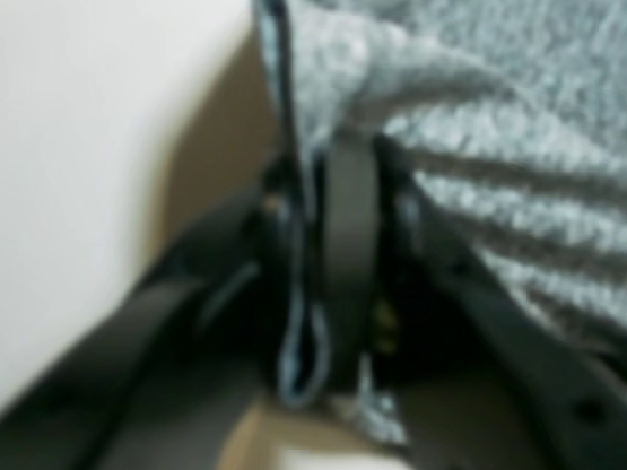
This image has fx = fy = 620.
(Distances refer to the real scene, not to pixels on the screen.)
how far away is pixel [28, 127] from pixel [340, 384]
Answer:
83 millimeters or so.
Tell me how far into the scene pixel [125, 113] sits, measured from the camera.
Answer:
Depth: 130 millimeters.
Taking 200 millimeters as the threshold, is pixel [520, 75] beyond it from the camera?
Answer:
nope
Please compute the straight-line distance between pixel [125, 113] and pixel [520, 75].
Answer:
Just about 88 millimeters.
At what distance from the camera does pixel [386, 454] appear?
Answer:
Maybe 135 millimeters.
From where this photo was taken, how far away is pixel [147, 219]?
Answer:
Maybe 130 millimeters.
Determine the additional camera distance of pixel [28, 127] over pixel [340, 384].
Answer:
Pixel [28, 127] is 21 millimeters farther back.
